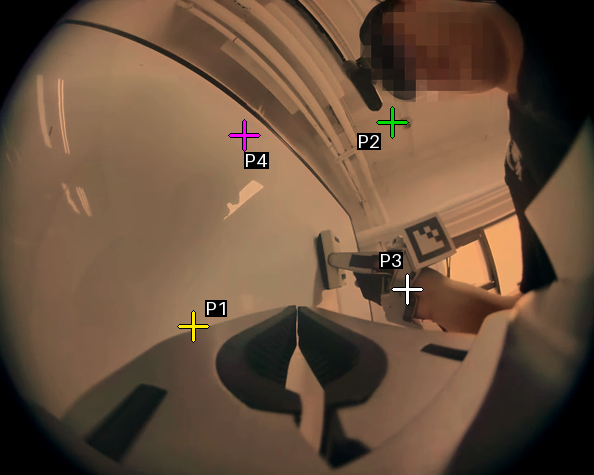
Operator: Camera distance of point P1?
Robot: ~82 millimeters
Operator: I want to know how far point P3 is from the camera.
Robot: ~149 millimeters
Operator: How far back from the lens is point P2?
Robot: ~1473 millimeters
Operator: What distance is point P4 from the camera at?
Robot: ~196 millimeters
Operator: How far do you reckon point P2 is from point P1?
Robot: ~2681 millimeters
